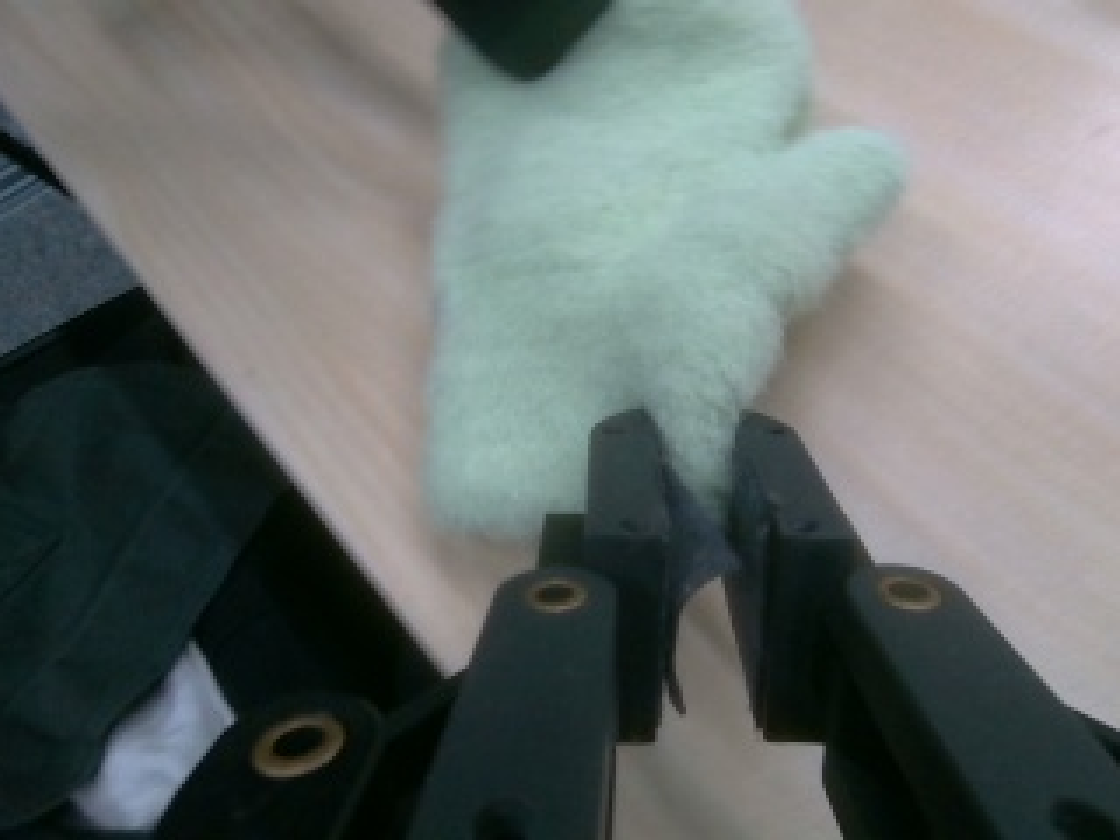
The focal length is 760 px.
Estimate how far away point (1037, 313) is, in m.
0.14
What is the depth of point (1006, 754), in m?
0.05
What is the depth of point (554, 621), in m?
0.06
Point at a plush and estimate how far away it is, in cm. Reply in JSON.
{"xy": [656, 218], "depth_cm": 10.9}
